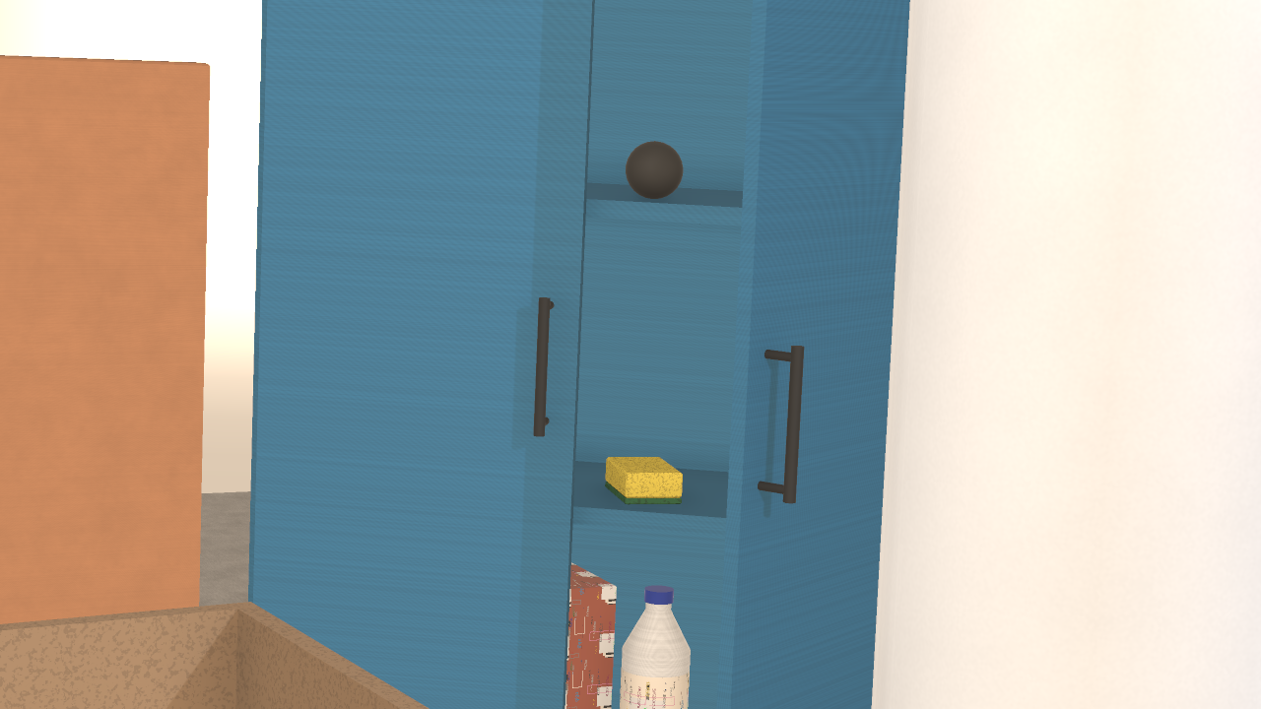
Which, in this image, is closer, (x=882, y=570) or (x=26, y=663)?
(x=882, y=570)

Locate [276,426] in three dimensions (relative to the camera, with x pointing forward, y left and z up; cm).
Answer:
(236.3, 35.2, -7.2)

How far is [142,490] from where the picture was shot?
4.031m

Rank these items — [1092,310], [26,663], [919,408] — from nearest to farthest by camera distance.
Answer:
[1092,310] < [919,408] < [26,663]

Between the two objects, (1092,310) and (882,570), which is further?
(882,570)

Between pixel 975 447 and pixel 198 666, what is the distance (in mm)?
630

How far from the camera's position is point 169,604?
408.0 cm

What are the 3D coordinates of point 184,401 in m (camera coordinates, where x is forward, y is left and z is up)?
(4.040, 0.758, -0.080)

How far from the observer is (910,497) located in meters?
0.372

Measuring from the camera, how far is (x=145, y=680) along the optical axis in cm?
92.7

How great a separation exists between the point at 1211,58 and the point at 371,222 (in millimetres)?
2012

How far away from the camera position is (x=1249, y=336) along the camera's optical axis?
0.348 meters

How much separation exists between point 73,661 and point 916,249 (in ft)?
2.018

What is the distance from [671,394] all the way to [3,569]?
5.876ft

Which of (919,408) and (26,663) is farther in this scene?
(26,663)

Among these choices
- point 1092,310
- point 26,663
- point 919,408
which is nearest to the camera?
point 1092,310

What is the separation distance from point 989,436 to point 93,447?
3.755 m

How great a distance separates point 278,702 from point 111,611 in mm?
3231

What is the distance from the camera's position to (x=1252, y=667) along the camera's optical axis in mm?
356

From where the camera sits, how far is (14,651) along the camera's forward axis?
89.8 centimetres

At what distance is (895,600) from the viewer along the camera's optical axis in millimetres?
378

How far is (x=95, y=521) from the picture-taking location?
4.004 metres

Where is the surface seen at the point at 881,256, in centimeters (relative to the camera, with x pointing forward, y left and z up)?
(216.3, -22.8, 8.9)
